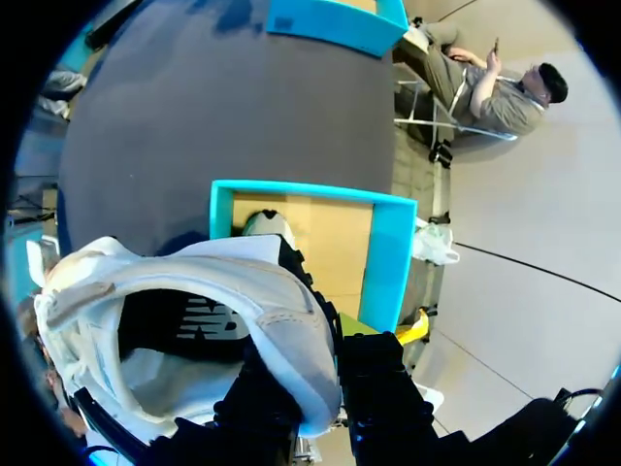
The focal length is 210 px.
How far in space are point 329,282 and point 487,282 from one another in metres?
1.272

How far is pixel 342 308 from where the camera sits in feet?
1.490

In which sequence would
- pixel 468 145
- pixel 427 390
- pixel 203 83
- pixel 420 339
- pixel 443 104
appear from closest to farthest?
pixel 203 83 < pixel 443 104 < pixel 427 390 < pixel 468 145 < pixel 420 339

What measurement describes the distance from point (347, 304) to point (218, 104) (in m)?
0.521

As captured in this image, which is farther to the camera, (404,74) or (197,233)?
(404,74)

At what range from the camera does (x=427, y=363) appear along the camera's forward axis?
5.105 ft

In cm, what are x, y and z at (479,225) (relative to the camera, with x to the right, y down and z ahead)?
(106.7, -9.0, 110.7)

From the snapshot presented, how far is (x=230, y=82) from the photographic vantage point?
0.978 feet

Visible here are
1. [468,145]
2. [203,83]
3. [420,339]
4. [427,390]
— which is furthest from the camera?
[420,339]

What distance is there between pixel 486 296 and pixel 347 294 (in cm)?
124.6

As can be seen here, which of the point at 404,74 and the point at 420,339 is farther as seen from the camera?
the point at 420,339

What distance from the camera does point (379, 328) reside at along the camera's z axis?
1.231 feet

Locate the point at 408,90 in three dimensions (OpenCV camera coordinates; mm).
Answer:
(648, -1147, 1181)

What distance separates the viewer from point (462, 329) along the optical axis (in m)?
1.228

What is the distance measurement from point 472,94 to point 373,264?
40.78 inches

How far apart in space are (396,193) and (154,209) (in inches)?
53.04

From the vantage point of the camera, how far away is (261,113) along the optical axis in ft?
1.098

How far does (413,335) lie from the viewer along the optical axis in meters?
1.446

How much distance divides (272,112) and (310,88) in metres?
0.102

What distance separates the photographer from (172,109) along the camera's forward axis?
0.890 feet

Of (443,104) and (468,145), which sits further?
(468,145)

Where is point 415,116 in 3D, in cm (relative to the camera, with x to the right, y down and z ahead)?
(66.6, -88.7, 119.1)

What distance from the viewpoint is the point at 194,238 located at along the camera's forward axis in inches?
13.48
